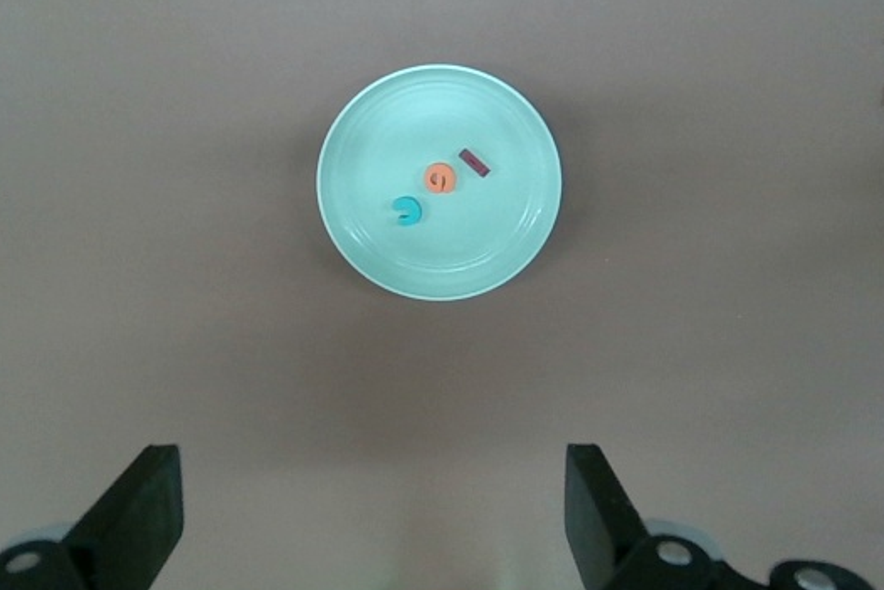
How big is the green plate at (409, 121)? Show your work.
Real span ≈ 19.6 cm
Edge pixels: (318, 183), (560, 183)
Span in the image = 560 − 318 = 242 px
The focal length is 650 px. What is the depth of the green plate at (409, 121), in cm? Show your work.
Depth = focal length × real span ÷ span in the image = 650 × 19.6 ÷ 242 = 52.6 cm
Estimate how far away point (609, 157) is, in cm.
54.3
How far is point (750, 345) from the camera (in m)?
0.591
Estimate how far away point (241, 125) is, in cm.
54.4
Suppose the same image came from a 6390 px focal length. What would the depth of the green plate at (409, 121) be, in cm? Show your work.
Depth = focal length × real span ÷ span in the image = 6390 × 19.6 ÷ 242 = 517.5 cm
